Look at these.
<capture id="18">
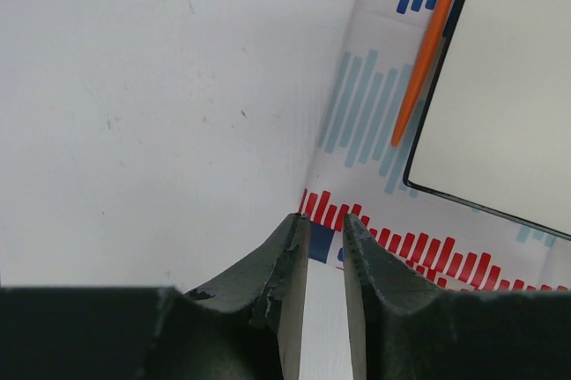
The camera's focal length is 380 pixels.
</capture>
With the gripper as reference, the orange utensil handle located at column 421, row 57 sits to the right.
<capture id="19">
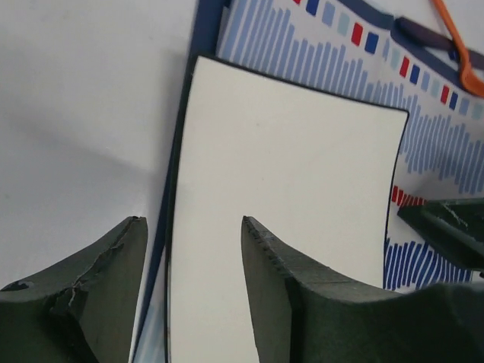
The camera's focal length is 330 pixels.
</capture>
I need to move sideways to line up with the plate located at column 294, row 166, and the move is 8.6 cm right.
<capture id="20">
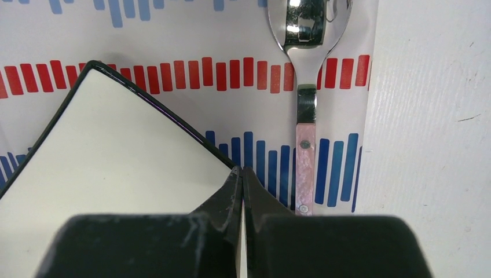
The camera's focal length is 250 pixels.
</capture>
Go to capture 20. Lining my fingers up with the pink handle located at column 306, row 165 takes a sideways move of 4.2 cm right.
